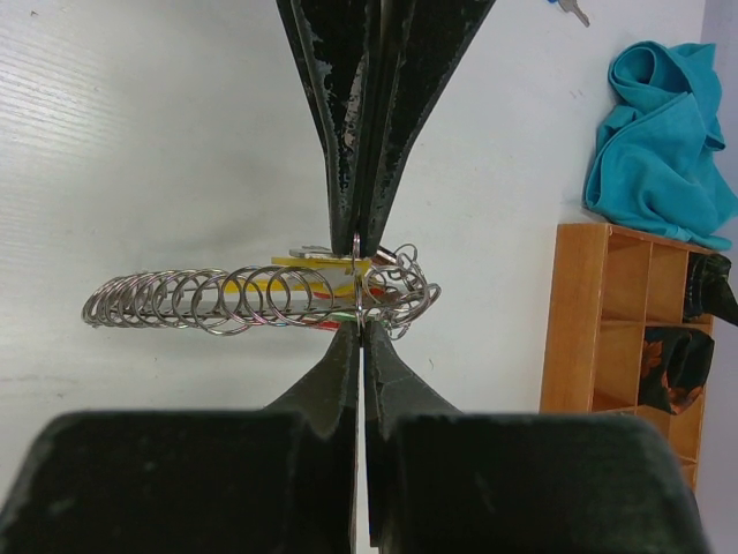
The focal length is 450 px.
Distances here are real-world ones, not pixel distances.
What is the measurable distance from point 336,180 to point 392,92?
2.6cm

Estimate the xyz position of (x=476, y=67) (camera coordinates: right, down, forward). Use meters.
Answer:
(0.086, -0.169, 0.358)

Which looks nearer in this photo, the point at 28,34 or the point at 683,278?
the point at 28,34

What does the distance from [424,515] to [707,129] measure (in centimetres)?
60.7

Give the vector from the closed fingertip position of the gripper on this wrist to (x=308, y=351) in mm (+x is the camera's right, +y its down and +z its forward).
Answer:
(-37, 30, 143)

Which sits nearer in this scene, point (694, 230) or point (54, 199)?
point (54, 199)

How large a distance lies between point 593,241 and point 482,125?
0.145 m

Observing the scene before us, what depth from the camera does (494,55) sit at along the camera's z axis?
36.8 centimetres

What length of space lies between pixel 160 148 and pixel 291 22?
0.183 meters

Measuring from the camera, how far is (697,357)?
459mm

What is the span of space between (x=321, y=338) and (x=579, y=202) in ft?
1.014

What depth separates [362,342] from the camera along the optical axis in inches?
4.93

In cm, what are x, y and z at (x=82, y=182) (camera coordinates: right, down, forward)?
(-14.0, -4.7, 21.9)

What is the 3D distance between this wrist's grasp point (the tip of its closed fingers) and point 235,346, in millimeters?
141

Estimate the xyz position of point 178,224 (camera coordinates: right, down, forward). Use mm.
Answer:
(-104, -29, 244)

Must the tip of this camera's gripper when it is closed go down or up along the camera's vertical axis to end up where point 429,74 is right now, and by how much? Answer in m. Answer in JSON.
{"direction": "up", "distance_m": 0.058}

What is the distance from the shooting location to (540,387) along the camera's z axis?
1.422 ft

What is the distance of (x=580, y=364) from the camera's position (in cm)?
40.0

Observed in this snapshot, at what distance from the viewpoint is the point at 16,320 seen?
0.682ft

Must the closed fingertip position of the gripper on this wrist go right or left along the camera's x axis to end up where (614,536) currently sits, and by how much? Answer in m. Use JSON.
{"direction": "right", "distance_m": 0.018}

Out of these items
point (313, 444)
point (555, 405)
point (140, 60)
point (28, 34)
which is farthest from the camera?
point (555, 405)

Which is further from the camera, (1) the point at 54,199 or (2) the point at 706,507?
(2) the point at 706,507

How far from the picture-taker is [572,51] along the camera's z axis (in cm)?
42.6

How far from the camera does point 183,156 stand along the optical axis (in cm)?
24.4

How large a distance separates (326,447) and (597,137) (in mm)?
506

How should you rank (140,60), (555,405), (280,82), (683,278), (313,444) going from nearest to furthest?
(313,444) < (140,60) < (280,82) < (555,405) < (683,278)

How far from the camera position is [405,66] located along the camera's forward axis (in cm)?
8.8
